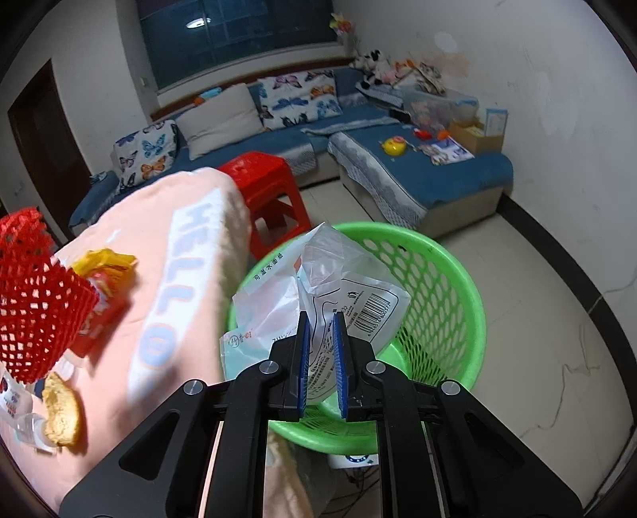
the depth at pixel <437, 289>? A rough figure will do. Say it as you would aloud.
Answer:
Twenty-nine centimetres
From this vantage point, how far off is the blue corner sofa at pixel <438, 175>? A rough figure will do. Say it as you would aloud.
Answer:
Eighty-nine centimetres
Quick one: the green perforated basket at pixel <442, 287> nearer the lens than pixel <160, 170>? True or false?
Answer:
True
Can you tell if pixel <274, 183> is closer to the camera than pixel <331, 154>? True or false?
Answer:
True
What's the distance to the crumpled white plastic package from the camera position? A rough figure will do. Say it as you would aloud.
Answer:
Fourteen centimetres
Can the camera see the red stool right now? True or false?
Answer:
True
